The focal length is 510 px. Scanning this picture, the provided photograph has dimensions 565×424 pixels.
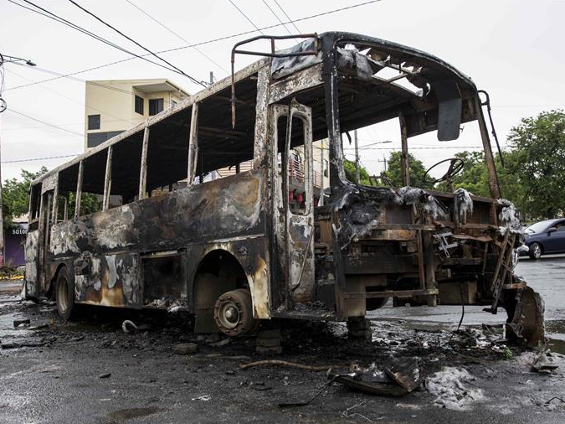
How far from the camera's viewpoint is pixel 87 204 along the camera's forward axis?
10579 millimetres

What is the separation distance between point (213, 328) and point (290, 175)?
2017 mm

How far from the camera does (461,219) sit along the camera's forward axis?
476cm

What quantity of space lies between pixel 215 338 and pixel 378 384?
2.88 meters

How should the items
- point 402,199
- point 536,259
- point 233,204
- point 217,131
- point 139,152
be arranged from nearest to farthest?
1. point 402,199
2. point 233,204
3. point 217,131
4. point 139,152
5. point 536,259

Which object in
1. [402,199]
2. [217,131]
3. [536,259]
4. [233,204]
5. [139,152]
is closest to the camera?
[402,199]

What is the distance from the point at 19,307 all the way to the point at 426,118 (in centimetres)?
964

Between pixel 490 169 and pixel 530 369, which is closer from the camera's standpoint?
pixel 530 369

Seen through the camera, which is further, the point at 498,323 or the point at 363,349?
the point at 498,323

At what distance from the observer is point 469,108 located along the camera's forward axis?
5590mm

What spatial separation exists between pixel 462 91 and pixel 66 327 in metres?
7.11

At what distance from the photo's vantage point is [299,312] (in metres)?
4.53

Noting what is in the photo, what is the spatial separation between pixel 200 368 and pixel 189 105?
3008 mm

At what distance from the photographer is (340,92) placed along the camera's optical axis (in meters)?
5.24

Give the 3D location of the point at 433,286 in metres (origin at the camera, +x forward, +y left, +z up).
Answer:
(4.41, -1.32, -0.66)

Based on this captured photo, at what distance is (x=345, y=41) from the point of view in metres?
4.52

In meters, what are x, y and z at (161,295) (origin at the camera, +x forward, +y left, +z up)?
(6.48, 1.54, -1.06)

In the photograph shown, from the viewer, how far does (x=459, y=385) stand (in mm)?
3982

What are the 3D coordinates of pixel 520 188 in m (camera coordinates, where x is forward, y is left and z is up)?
(30.22, -14.34, 1.39)

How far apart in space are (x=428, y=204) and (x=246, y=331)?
2.10 metres

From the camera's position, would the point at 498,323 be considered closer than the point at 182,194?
No

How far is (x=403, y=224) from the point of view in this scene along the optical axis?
4434mm

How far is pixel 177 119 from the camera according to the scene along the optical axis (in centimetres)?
651
